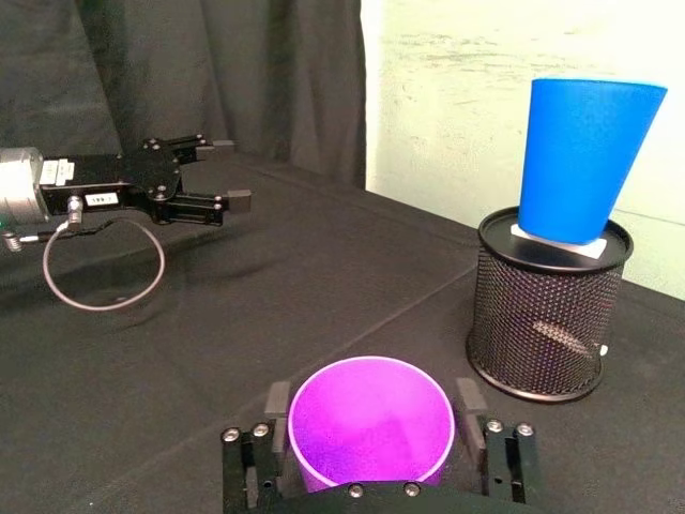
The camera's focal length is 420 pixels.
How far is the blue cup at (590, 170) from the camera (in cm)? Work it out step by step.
Physical size ≈ 8.2 cm
Endpoints: (583, 243), (600, 80)
Size in the image = sqrt((600 - 583)^2 + (243 - 80)^2) = 164 px
Distance = focal length * physical size / size in the image = 420 * 8.2 / 164 = 21.0 cm
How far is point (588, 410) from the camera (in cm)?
25.6
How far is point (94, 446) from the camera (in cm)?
24.7
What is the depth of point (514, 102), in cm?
69.7
